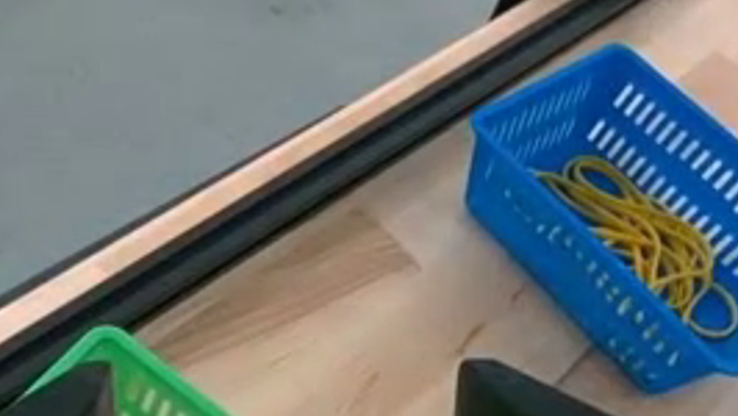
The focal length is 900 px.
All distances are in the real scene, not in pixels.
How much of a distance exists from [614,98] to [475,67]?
7.4 centimetres

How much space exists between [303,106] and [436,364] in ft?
4.176

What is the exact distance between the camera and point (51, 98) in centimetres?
151.1

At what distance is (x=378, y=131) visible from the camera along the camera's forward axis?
18.32 inches

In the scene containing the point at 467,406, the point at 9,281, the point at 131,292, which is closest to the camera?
the point at 467,406

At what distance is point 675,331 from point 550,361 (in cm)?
5.7

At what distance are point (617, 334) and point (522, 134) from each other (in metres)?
0.109

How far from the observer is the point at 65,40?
1.602 m

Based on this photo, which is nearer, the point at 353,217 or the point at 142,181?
the point at 353,217

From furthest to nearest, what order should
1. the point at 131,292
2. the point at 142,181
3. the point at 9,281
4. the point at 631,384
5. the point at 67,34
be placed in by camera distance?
1. the point at 67,34
2. the point at 142,181
3. the point at 9,281
4. the point at 631,384
5. the point at 131,292

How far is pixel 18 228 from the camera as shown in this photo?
1.336 m

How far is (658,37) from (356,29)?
126.4 centimetres

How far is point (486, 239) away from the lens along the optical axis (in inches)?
17.86

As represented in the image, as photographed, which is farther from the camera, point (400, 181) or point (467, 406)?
point (400, 181)

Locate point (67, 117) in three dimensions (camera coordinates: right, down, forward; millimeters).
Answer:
(-520, -157, 1494)

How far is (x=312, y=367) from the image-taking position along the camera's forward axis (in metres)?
0.385

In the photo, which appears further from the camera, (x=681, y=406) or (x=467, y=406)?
(x=681, y=406)

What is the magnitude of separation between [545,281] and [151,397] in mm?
206

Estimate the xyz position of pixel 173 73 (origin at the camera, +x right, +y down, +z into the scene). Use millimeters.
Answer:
(-361, -247, 1619)

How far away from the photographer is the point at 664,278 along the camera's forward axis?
1.488ft

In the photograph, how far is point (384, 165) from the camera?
46.4cm

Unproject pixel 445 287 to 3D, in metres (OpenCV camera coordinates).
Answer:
(0.033, 0.037, 0.430)

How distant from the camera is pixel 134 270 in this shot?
0.374m
